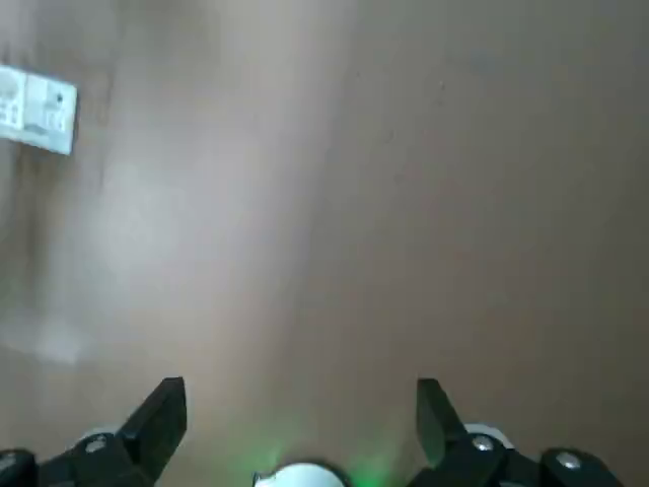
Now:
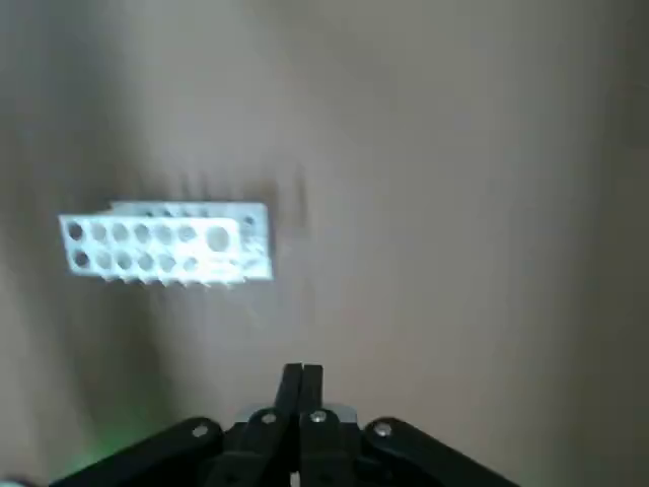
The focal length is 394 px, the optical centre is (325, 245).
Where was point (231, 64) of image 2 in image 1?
out of view
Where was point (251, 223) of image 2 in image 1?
[61, 100]
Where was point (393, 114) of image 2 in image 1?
[193, 41]
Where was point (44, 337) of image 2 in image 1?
out of view
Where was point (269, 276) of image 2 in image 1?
[66, 150]
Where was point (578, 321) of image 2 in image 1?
[301, 244]
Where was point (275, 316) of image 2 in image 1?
[66, 190]
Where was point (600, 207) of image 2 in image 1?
[327, 156]
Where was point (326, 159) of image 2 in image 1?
[134, 63]
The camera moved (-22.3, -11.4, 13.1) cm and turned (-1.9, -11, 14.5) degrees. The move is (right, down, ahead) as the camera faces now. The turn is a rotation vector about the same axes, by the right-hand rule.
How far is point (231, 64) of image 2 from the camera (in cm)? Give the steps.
Match in image 1: out of view, so can't triangulate
Depth ≈ 45.8 cm
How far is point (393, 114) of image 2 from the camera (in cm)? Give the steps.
Match in image 1: (193, 41)
Lens distortion: small
Without the rotation = (193, 41) rotated by (1.9, 11, -14.5) degrees = (225, 65)
Disparity in x = 225 − 393 = -168 px
Pixels from centre = 225 − 325 = -100 px
Depth = (focal length × move right − pixels from centre × move ahead) ÷ disparity = (394 × (-22.3) − (-100) × 13.1) ÷ (-168) = (-8786.2 − (-1310)) ÷ (-168) = -7476.2 ÷ (-168) = 44.5 cm
